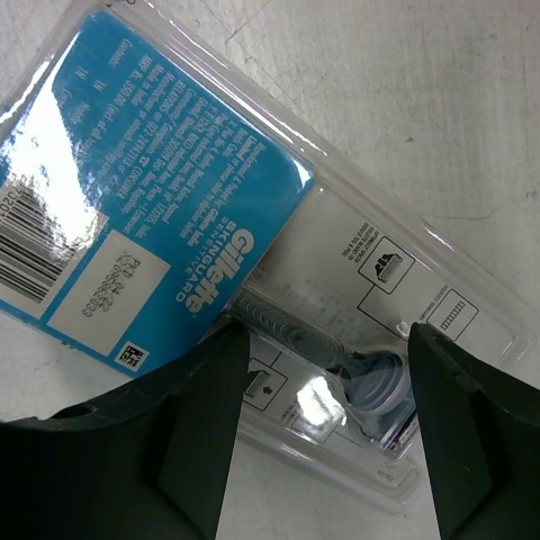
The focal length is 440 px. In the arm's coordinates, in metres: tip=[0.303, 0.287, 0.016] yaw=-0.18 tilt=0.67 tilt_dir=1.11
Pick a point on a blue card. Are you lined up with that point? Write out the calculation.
Blue card: pixel (132, 199)
Going straight down, the gripper lands at: (319, 324)
Gap right in the picture ~ -0.054 m
Gap up in the picture ~ 0.043 m
Picture right, in the arm's axes = (cos(yaw), sin(yaw)) = (cos(-0.18), sin(-0.18)) = (0.984, -0.179)
Picture up, in the arm's axes = (-sin(yaw), cos(yaw)) = (0.179, 0.984)
Move = gap right * picture right + gap up * picture up = -0.054 * (0.984, -0.179) + 0.043 * (0.179, 0.984) = (-0.045, 0.052) m
Goal = tip + move = (0.303, 0.287) + (-0.045, 0.052) = (0.258, 0.339) m
Length of the move = sqrt((-0.045)**2 + 0.052**2) = 0.069 m
Lined up (within 0.02 m)? 0.069 >= 0.02, so no
